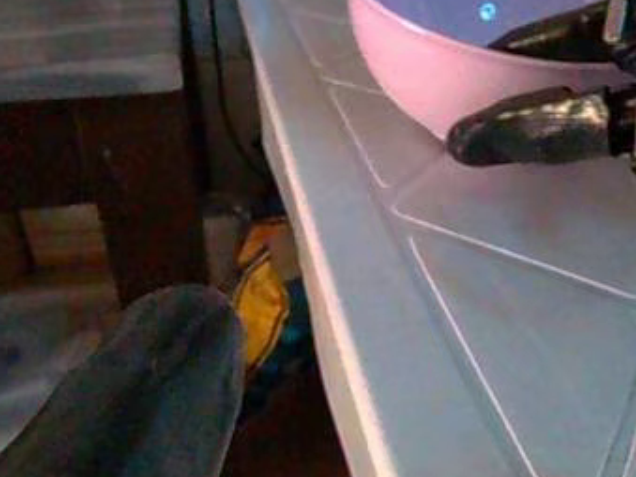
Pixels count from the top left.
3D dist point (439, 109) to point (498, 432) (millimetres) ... 139
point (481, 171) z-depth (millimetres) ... 304
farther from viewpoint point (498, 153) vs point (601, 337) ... point (498, 153)
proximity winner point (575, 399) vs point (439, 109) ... point (575, 399)
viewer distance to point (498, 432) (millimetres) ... 175
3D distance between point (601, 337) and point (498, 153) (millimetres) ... 74
